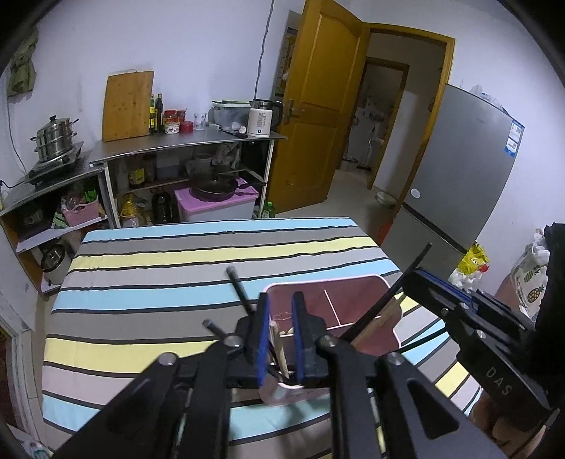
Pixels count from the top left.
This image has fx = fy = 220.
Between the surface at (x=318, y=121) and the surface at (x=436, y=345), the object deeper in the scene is the surface at (x=318, y=121).
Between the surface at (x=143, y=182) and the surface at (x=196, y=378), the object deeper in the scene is the surface at (x=143, y=182).
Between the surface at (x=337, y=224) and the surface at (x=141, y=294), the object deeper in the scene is the surface at (x=337, y=224).
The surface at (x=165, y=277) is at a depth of 343 millimeters.
